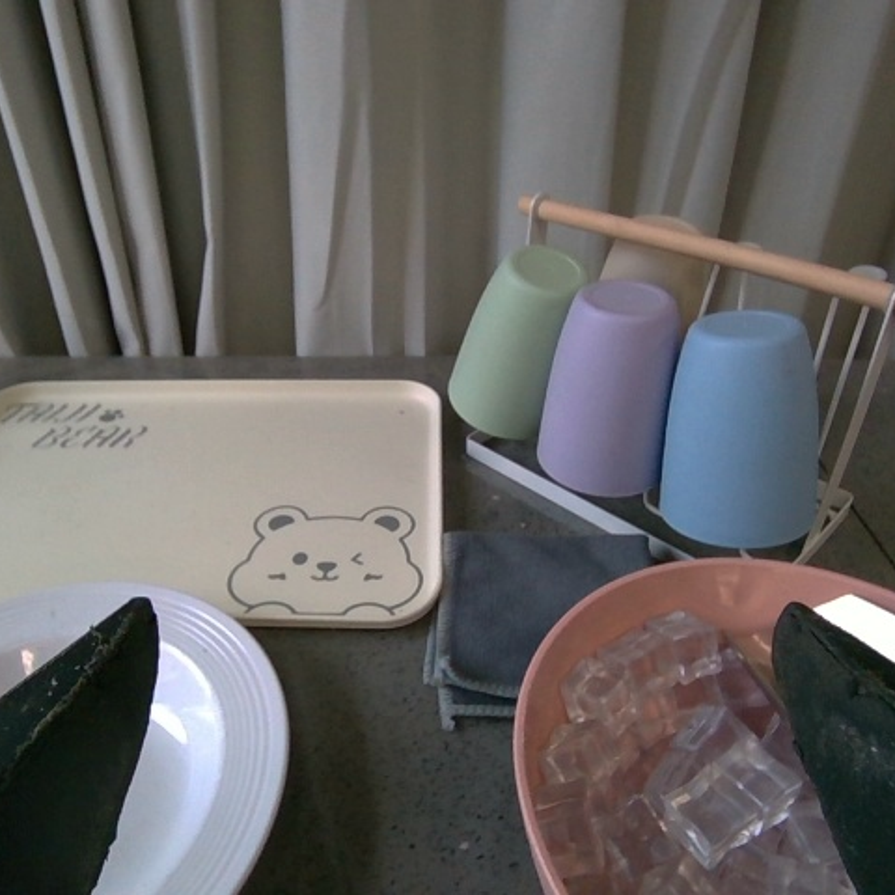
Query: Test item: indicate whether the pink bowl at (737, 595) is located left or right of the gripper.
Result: Right
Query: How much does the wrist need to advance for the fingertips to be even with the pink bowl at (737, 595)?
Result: Approx. 161 mm
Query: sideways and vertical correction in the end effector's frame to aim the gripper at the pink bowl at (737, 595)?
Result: Right 129 mm, then down 134 mm
